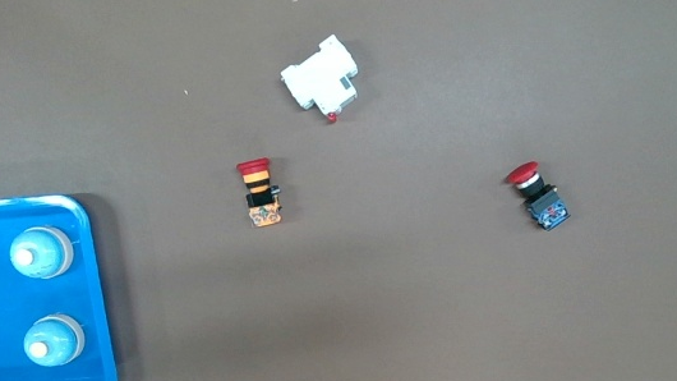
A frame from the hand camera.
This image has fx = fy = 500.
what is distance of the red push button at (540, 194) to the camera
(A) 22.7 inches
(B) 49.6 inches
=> (A) 22.7 inches
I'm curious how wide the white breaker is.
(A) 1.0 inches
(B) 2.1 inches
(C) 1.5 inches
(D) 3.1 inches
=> (D) 3.1 inches
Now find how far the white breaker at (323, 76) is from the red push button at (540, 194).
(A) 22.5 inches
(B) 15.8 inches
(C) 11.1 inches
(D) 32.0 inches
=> (C) 11.1 inches
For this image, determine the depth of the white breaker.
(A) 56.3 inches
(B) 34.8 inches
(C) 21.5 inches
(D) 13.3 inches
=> (C) 21.5 inches
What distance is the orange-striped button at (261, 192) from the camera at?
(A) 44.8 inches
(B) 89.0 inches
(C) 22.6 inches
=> (C) 22.6 inches
